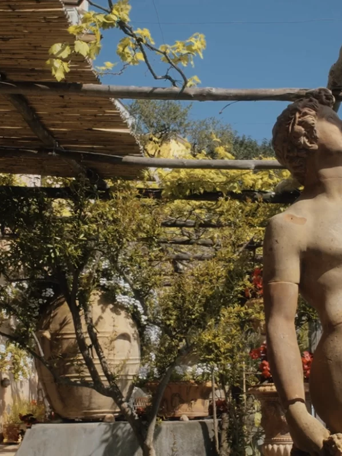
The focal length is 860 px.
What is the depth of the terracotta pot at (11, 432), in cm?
1157.0
